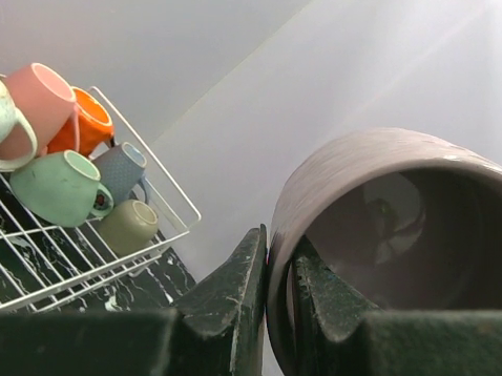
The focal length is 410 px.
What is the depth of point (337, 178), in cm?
12.1
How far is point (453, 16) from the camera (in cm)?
71.8
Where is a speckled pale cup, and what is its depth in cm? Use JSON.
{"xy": [416, 220], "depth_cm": 19.1}
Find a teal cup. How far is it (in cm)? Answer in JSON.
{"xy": [59, 186], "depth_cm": 45.0}
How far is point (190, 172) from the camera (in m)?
0.833
